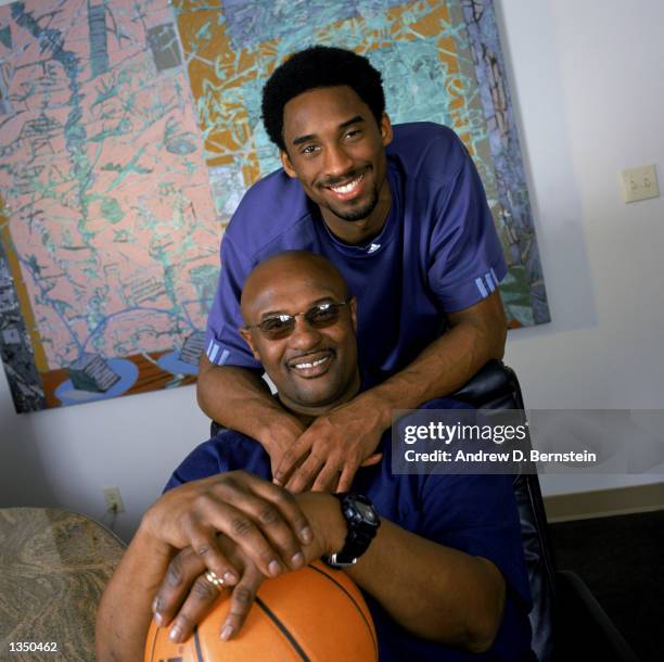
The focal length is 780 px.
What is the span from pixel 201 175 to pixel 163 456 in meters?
1.16

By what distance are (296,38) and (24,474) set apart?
6.97 feet

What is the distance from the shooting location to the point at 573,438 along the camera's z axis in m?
3.05

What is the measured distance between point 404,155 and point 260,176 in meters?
1.16

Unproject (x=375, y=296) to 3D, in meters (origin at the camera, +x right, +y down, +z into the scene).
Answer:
(0.10, -0.08, 1.78)

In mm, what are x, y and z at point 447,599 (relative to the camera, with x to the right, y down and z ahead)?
(153, 356, 1037)

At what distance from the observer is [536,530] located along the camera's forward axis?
141 cm

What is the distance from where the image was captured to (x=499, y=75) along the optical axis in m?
2.71

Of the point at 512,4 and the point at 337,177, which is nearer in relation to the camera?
the point at 337,177

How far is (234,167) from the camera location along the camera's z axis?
290 cm

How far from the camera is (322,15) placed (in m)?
2.77

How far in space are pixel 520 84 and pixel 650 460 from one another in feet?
4.78

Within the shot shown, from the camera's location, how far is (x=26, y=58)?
9.71 feet

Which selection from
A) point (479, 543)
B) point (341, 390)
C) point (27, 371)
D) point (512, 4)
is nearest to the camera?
point (479, 543)

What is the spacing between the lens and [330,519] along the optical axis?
0.94 m

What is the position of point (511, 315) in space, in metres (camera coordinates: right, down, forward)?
(0.66, -0.06, 2.87)

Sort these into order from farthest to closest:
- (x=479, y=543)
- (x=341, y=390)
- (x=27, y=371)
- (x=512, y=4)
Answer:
(x=27, y=371) > (x=512, y=4) > (x=341, y=390) > (x=479, y=543)

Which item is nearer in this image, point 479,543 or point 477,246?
point 479,543

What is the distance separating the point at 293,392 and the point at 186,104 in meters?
1.71

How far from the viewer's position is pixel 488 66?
2.71 metres

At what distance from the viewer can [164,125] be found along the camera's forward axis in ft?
9.55

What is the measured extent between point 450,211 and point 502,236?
1.11m

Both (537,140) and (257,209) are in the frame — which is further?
(537,140)
